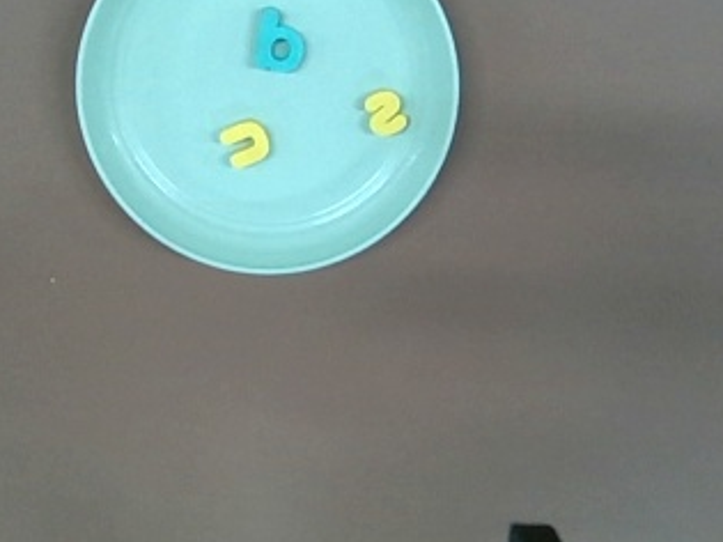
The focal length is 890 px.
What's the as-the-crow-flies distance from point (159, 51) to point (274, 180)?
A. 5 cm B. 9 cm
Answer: B
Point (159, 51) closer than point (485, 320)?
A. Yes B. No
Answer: A
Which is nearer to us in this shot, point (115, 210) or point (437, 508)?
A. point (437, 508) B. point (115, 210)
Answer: B
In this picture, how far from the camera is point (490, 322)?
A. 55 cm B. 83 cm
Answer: A
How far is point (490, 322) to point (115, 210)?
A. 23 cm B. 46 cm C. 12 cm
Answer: A
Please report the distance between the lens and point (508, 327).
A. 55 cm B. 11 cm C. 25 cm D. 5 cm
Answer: A
